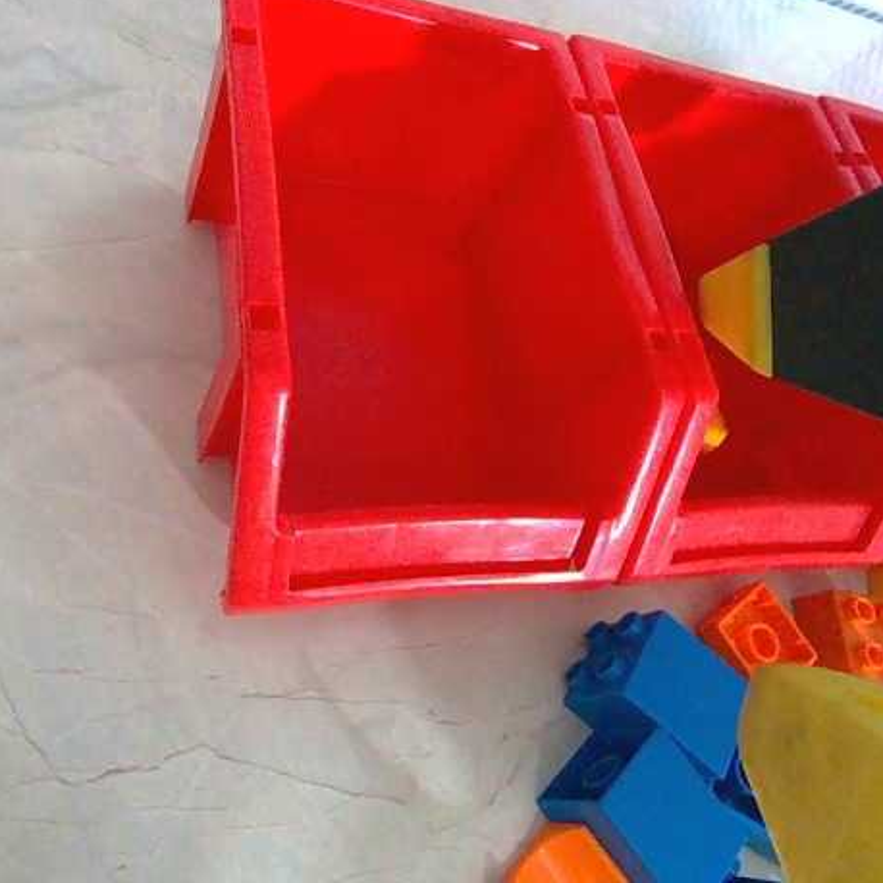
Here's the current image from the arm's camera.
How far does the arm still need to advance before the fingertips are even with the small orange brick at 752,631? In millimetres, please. 135 millimetres.
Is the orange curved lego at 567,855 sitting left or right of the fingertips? Right.
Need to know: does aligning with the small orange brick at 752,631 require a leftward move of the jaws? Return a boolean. False
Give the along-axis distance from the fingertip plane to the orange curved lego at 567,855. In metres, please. 0.066 metres.
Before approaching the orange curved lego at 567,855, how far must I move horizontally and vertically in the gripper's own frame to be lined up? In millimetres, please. Right by 59 millimetres, then down by 126 millimetres.
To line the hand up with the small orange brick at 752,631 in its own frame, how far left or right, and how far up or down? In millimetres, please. Right by 139 millimetres, then down by 108 millimetres.
